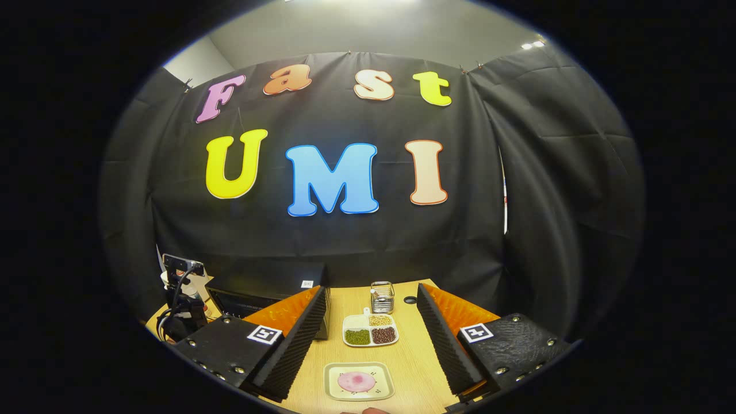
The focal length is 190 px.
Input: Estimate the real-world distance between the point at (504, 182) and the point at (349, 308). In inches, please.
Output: It's about 37.4 inches.
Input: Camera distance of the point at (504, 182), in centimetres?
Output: About 74.8 centimetres.
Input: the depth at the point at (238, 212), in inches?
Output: 23.6 inches from the camera.
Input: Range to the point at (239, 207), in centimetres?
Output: Estimated at 60.0 centimetres.
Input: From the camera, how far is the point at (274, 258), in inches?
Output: 25.2 inches or so.
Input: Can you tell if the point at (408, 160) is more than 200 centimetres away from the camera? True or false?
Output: false
